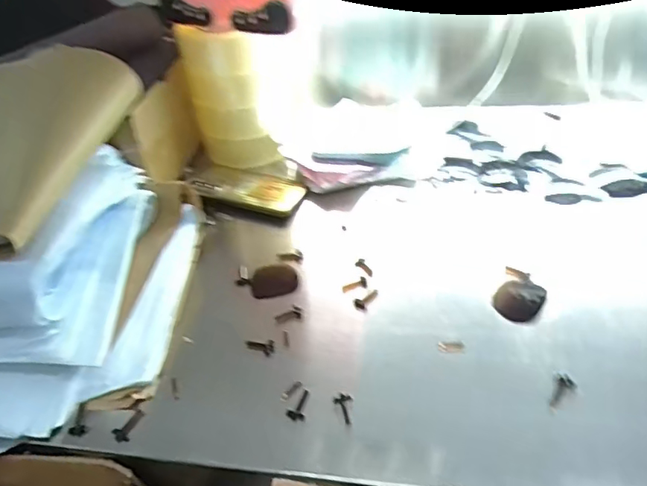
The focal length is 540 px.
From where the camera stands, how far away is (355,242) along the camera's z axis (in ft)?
2.041

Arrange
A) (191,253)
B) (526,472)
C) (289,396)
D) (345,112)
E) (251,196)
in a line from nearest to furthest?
(526,472) → (289,396) → (191,253) → (251,196) → (345,112)

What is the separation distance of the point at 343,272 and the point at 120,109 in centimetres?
31.3

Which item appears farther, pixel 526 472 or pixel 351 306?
pixel 351 306

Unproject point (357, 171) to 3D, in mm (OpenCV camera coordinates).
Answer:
(44, -90, 690)

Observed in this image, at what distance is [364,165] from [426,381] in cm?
33.0

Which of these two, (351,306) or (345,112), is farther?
(345,112)

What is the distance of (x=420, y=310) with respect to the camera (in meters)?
0.538

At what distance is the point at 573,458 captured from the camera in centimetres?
41.6

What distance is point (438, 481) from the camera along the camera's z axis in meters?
0.419

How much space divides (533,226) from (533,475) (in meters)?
0.295

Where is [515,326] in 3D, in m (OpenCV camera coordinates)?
(0.180, 0.078, 0.507)

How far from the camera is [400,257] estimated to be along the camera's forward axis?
1.951 feet

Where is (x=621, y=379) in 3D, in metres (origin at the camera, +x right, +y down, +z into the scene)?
(0.249, 0.114, 0.454)

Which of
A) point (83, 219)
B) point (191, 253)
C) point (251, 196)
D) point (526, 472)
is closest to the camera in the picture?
point (526, 472)

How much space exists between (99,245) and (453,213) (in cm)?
39.5

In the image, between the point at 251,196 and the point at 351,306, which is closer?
the point at 351,306

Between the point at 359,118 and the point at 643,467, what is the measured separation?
21.85 inches

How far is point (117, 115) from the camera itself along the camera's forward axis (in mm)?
611

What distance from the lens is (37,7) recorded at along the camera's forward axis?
116.6cm

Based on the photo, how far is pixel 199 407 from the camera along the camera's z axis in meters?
0.473

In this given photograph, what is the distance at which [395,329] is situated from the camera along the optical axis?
0.521m

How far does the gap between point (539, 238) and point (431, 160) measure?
0.189m
